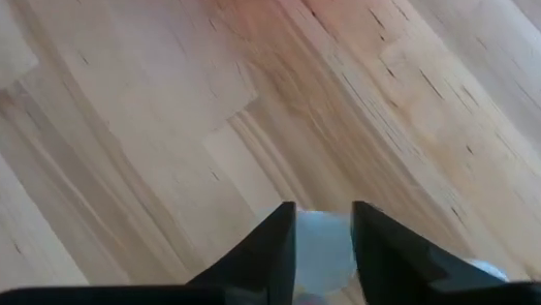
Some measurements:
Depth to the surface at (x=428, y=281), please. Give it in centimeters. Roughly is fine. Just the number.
6

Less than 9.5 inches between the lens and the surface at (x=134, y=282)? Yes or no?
Yes

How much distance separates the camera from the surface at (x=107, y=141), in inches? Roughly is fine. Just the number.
7

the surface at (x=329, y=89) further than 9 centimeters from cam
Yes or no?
Yes

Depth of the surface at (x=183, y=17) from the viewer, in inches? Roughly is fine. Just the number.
7

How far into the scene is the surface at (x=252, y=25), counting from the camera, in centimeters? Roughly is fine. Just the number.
18

